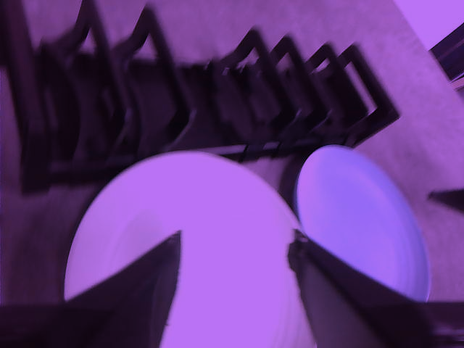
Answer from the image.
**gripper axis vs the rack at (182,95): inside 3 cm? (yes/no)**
No.

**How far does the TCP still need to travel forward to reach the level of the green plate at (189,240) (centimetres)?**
12.4 cm.

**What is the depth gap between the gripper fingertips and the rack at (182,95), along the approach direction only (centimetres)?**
12.8 cm.

